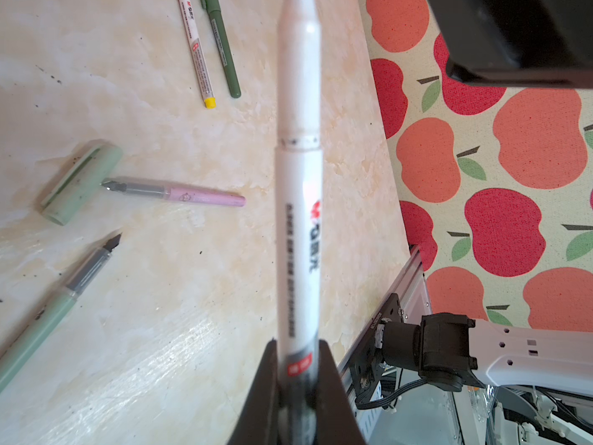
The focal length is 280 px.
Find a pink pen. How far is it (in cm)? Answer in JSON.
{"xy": [177, 193], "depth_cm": 22.5}
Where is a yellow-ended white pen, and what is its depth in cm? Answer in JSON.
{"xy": [190, 20], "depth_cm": 25.9}
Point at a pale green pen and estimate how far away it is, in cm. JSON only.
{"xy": [3, 370], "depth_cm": 14.4}
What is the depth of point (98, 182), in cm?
18.6
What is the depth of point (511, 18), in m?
0.07
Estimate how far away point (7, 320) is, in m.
0.15
